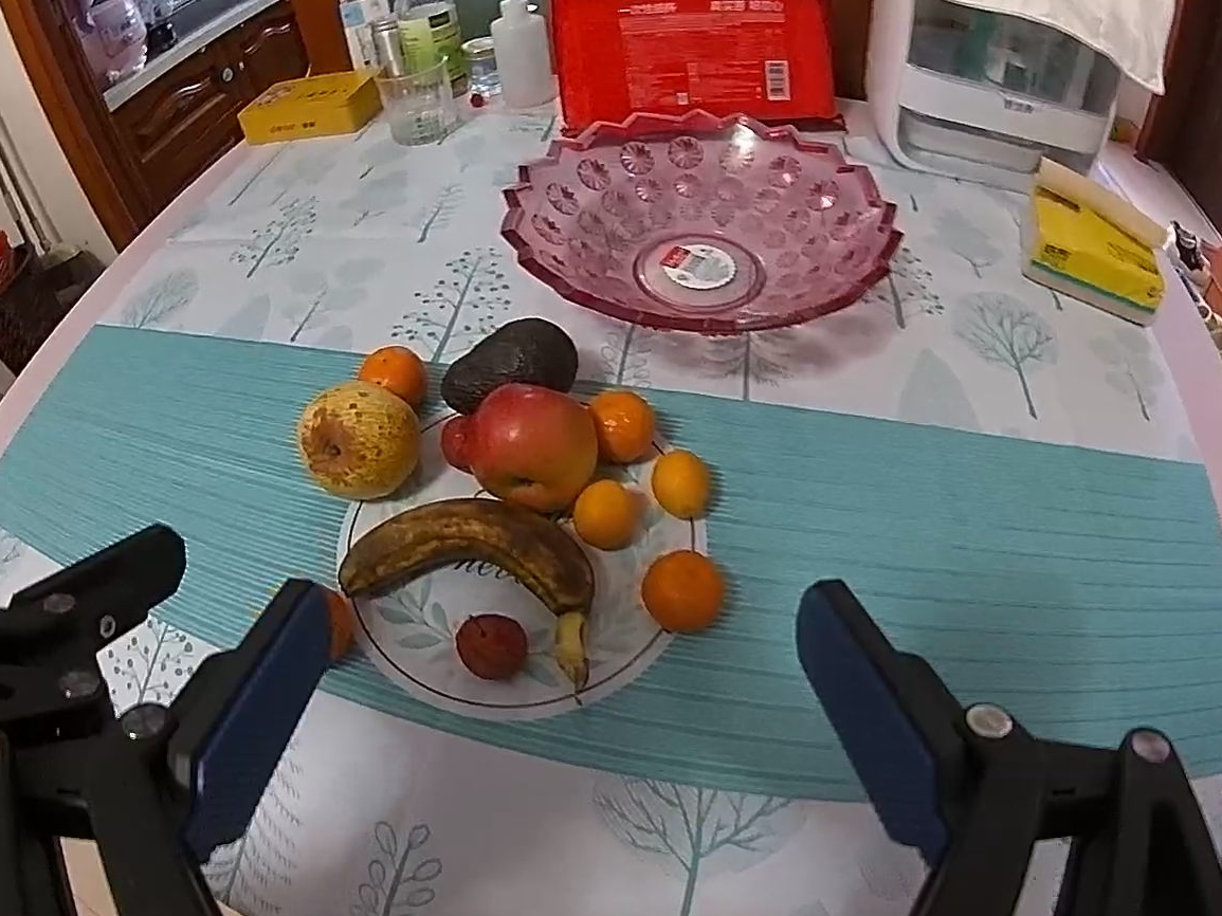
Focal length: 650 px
The real width of the apple at pixel x=529, y=439 is roughly 66 mm.
Measured from the camera, the yellow tissue pack at pixel x=1076, y=253 is 391 mm away.
